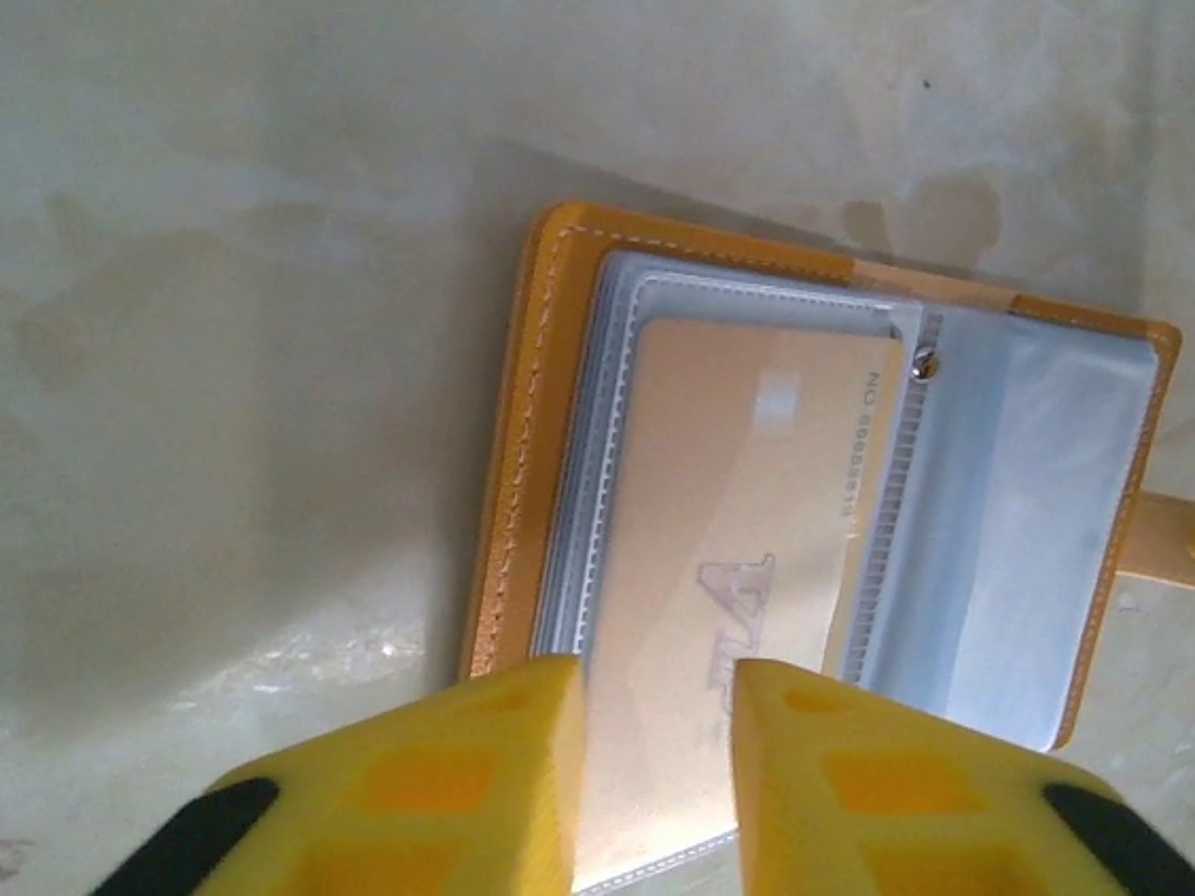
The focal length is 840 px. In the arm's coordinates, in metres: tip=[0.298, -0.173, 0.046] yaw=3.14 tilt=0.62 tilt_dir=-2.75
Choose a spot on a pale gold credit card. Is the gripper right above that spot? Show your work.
Pale gold credit card: pixel (757, 428)
Where the gripper would land: (561, 613)
Gap right in the image: about 0.032 m
Gap up in the image: about 0.022 m
Image right, in the arm's axes = (cos(yaw), sin(yaw)) = (cos(3.14), sin(3.14)) = (-1.000, 0.002)
Image up, in the arm's axes = (-sin(yaw), cos(yaw)) = (-0.002, -1.000)
Move = gap right * image right + gap up * image up = 0.032 * (-1.000, 0.002) + 0.022 * (-0.002, -1.000) = (-0.032, -0.022) m
Target = tip + move = (0.298, -0.173) + (-0.032, -0.022) = (0.266, -0.195) m
Length of the move = sqrt((-0.032)^2 + (-0.022)^2) = 0.039 m
Lined up (within 0.02 m)? 0.039 >= 0.02, so no
